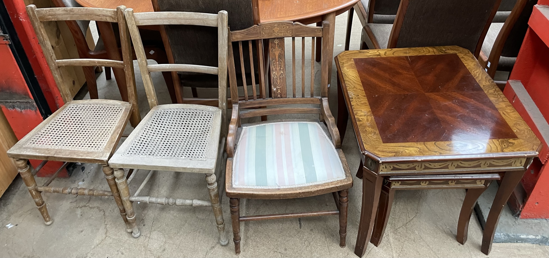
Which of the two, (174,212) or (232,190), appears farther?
(174,212)

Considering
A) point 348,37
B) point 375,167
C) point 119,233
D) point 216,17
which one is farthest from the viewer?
point 348,37

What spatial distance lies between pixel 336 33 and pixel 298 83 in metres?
1.02

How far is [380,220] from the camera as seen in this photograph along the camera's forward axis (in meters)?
1.68

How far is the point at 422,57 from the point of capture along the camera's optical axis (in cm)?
183

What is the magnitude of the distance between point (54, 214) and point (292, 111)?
147cm

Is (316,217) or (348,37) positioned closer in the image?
(316,217)

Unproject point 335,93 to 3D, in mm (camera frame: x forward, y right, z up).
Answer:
(2904, 492, 282)

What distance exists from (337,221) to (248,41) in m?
1.09

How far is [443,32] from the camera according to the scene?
74.9 inches

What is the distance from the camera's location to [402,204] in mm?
2041

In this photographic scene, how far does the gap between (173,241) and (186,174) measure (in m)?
0.49

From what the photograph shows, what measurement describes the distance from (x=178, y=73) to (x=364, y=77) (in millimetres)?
1030

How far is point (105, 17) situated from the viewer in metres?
1.70

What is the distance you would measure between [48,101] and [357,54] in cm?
178

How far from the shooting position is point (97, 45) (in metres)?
2.37

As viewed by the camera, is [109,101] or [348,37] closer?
[109,101]

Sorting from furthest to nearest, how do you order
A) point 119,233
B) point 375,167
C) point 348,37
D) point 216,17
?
point 348,37 > point 119,233 > point 216,17 > point 375,167

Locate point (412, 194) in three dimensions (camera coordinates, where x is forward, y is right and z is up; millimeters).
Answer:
(2100, 801, -379)

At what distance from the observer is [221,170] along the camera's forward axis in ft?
6.95

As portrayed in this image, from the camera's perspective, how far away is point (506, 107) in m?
1.48

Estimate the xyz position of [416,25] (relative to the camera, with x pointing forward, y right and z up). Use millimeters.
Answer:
(1879, 737, 540)

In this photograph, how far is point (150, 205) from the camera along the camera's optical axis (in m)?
2.10
